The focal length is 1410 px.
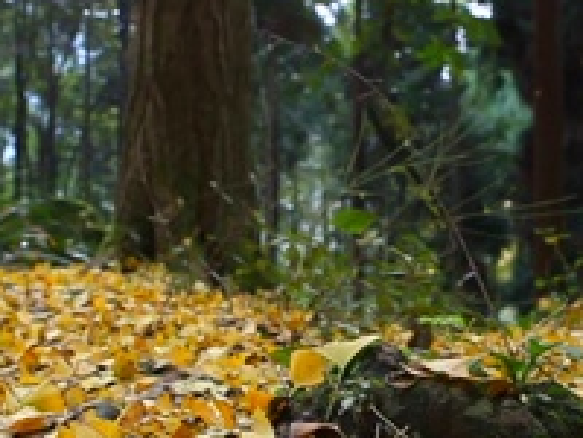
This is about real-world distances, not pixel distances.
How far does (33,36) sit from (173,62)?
947 inches

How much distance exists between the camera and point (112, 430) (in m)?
2.55

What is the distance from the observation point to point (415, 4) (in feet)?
42.3

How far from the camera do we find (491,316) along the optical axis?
342cm

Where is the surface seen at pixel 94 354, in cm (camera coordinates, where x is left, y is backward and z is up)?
(47, -358, -33)

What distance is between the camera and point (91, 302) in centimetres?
474

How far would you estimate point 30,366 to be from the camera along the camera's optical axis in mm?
3384

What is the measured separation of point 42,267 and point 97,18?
79.4 feet

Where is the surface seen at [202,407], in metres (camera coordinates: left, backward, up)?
(0.17, -2.80, -0.36)

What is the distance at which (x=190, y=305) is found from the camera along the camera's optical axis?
4805 mm

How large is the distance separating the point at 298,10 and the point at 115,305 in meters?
12.3

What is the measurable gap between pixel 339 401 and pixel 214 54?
412cm

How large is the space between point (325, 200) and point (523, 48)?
13213 mm

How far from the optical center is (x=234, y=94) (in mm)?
6627

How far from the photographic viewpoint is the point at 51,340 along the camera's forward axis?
3847mm

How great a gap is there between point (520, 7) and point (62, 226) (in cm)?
1021

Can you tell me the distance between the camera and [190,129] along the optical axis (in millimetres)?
6522

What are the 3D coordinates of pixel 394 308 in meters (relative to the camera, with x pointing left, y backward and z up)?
(-0.28, -3.80, -0.24)
